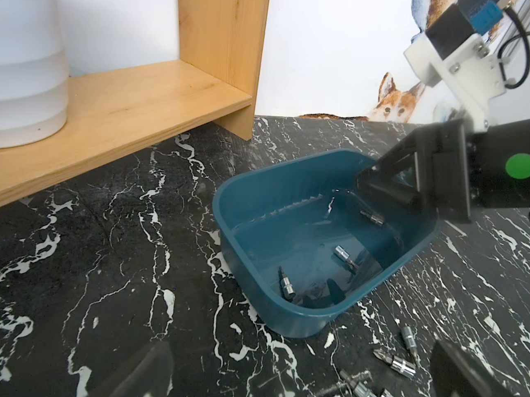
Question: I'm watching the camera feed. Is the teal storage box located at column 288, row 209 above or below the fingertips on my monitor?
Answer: above

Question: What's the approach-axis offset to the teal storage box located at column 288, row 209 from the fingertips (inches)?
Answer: about 10.0 inches

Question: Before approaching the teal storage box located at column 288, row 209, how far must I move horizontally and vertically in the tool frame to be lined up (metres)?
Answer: 0.019 metres to the left and 0.085 metres down

